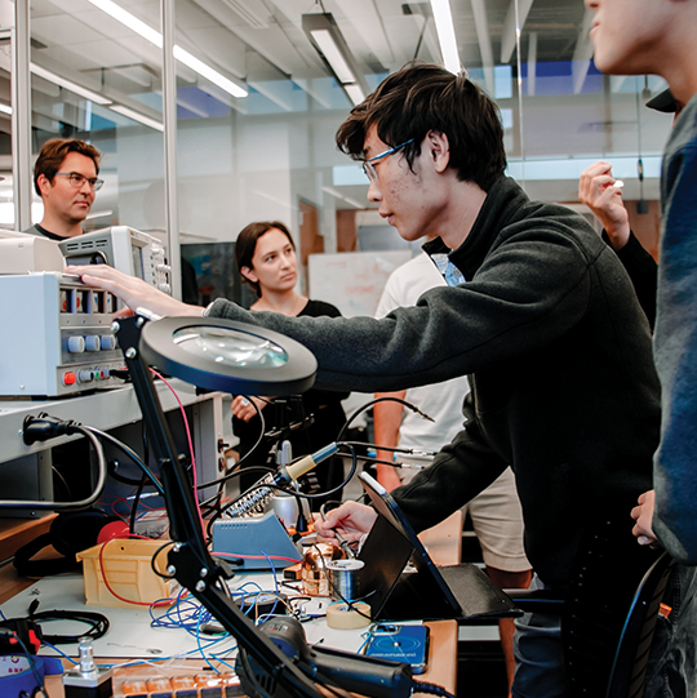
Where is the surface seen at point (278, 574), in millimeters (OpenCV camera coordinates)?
(-129, 414, 1306)

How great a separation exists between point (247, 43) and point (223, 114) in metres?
0.52

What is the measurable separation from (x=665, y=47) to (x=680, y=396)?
1.33ft

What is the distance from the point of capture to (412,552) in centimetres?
108

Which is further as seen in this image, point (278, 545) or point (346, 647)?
point (278, 545)

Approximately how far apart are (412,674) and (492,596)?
0.27 metres

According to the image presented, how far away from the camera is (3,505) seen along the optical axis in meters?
0.84

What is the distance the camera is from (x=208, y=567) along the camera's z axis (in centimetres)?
64

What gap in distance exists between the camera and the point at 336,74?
442 cm

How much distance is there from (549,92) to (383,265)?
1.38 m

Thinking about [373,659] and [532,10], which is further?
[532,10]

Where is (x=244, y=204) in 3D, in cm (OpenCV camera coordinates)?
(-65, -90, 439)

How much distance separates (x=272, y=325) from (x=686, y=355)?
481 millimetres

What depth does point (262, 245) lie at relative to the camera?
8.99 ft

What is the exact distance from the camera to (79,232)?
9.53 ft

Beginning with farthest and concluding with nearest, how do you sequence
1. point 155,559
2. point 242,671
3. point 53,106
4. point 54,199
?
point 53,106
point 54,199
point 155,559
point 242,671

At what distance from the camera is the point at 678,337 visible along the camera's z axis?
63 cm

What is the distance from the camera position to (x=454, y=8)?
424 centimetres

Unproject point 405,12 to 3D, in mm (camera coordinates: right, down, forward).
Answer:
(353, -2072, 4296)

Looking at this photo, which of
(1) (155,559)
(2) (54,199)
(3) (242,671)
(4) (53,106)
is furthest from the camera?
(4) (53,106)

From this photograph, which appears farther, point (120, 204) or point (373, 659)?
point (120, 204)

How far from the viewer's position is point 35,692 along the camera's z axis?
2.80 feet

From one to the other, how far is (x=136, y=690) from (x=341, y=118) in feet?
13.2
